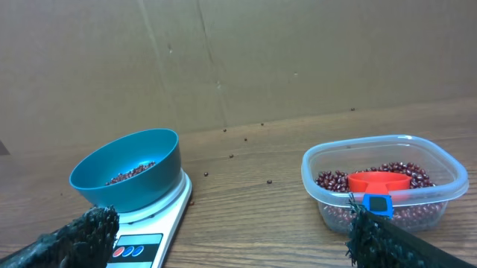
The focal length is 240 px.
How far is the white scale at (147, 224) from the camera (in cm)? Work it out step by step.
Real span ≈ 7.4 cm
Opposite edges: (128, 212), (175, 231)
Span in the image = √((175 - 128)² + (231 - 212)²) = 51 px
Depth = focal length · real span / span in the image = 240 · 7.4 / 51 = 34.8 cm
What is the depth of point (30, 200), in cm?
51.9
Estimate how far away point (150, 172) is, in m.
0.32
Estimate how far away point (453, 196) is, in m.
0.22
